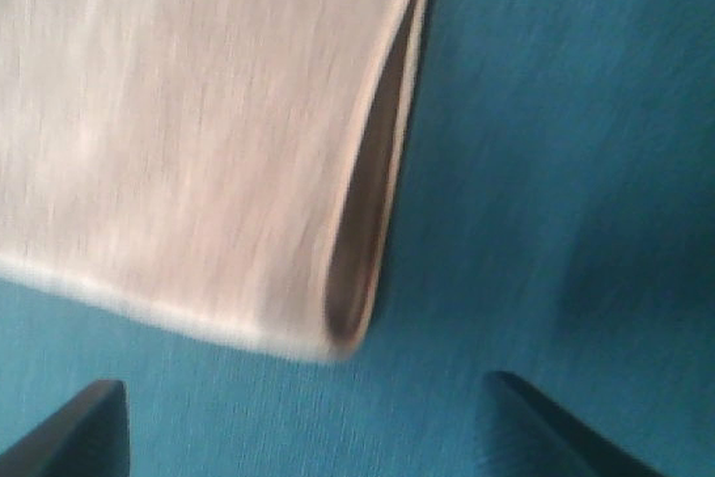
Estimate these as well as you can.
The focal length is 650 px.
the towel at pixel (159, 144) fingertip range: 0.093 meters
